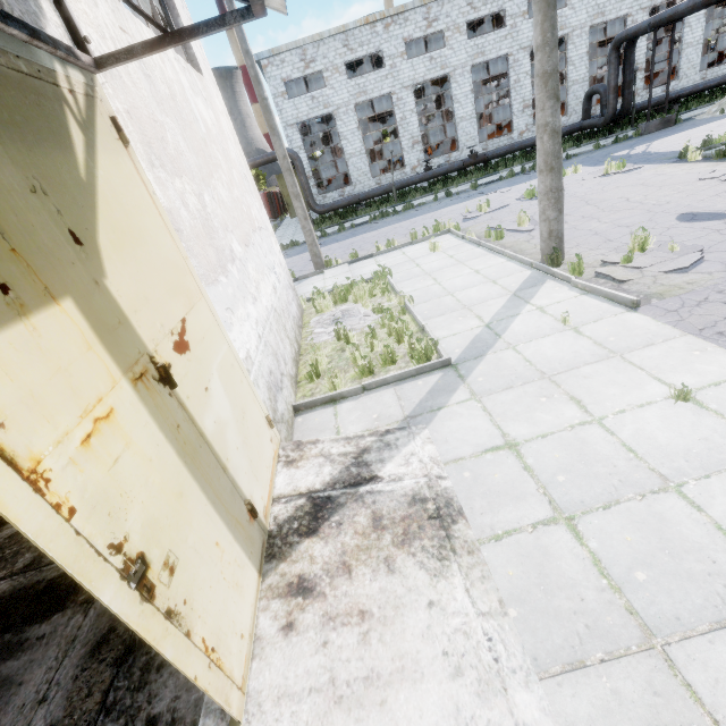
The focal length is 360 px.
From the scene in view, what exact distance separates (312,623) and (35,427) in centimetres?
235

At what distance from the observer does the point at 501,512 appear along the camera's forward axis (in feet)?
11.4

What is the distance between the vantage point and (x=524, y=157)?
2794 centimetres

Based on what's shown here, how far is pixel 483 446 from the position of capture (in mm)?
4250

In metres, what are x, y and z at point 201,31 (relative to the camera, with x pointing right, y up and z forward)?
(-1.28, 2.62, 2.87)

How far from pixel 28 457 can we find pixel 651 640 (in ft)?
12.2

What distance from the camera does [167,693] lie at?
2570 millimetres

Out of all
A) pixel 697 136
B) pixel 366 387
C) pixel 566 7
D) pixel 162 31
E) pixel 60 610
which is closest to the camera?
pixel 162 31

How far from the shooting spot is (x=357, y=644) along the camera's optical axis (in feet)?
8.68

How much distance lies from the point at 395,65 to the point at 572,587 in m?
33.0

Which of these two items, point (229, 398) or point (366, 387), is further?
point (366, 387)

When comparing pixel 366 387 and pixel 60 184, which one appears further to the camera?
pixel 366 387

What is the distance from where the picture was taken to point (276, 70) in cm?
2559

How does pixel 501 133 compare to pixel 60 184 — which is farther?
pixel 501 133

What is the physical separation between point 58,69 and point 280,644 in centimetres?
436

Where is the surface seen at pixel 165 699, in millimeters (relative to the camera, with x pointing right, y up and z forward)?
(-1387, -2356, 2543)

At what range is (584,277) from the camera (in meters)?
7.31

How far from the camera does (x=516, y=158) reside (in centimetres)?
2638

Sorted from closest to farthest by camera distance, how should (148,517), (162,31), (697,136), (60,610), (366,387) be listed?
(148,517), (162,31), (60,610), (366,387), (697,136)

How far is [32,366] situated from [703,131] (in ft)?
84.1

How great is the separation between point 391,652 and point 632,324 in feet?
18.0

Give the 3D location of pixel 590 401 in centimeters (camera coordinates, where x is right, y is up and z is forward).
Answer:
(275, -46, 439)

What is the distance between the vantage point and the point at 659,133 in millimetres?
19953
